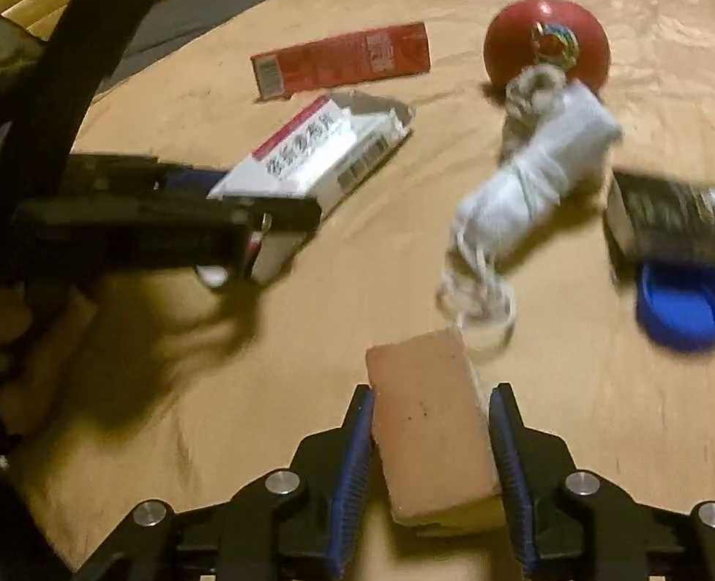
**the depth at the surface at 416,437? Answer in cm. Just the number.**
10.4

**Please tell me the depth of the surface at 152,49 as seen from the camera. Answer in cm. Just the number.**
64.5

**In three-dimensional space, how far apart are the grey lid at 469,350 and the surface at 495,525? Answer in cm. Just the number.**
not in the image

**Find a tan sponge block and give the pixel.**
434,436

